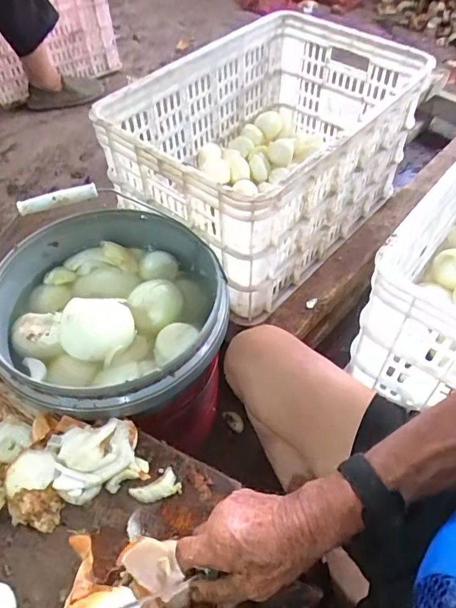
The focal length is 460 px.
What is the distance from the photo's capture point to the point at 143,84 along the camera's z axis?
72.0cm

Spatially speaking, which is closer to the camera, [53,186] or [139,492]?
[139,492]

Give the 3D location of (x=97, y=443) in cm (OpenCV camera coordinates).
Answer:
(-14.3, 15.4, 50.8)

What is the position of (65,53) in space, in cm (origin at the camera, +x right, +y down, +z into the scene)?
(-46.5, -71.4, 133.8)

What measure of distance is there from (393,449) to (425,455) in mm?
27

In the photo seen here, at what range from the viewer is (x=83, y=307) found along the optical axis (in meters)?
0.584

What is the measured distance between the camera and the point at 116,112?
2.395ft

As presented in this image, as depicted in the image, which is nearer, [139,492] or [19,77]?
[139,492]

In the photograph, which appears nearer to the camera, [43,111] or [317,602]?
[317,602]

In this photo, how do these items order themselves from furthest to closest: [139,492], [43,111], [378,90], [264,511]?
[43,111] > [378,90] > [139,492] > [264,511]

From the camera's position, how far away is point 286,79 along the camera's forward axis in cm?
96.1

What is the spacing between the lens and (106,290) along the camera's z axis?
27.42 inches

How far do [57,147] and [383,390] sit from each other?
3.536 ft

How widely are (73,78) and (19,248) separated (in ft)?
3.105

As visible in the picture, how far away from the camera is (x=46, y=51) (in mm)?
1311

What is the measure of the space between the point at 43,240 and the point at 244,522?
0.468 metres

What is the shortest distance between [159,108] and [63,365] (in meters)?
0.452

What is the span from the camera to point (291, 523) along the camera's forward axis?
383 millimetres

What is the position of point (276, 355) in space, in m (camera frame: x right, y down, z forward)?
(0.060, 0.064, 0.571)

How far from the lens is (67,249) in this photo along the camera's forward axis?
28.00 inches

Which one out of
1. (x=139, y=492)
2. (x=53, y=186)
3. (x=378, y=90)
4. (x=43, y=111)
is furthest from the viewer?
(x=43, y=111)

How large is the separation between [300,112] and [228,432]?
2.262ft

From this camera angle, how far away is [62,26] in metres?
1.275
